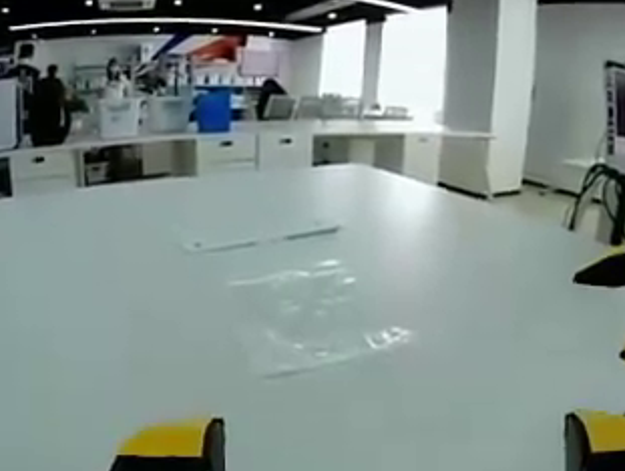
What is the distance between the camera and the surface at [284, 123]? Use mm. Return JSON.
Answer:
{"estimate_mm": 3393}
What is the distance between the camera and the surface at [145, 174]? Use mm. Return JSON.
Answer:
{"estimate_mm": 5151}
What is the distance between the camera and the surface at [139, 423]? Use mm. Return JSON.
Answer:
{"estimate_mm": 308}
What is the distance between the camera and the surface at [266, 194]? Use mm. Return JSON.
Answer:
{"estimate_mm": 1045}
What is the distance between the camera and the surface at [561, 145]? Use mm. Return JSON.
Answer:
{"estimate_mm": 4466}
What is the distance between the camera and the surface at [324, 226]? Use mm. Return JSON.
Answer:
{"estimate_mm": 814}
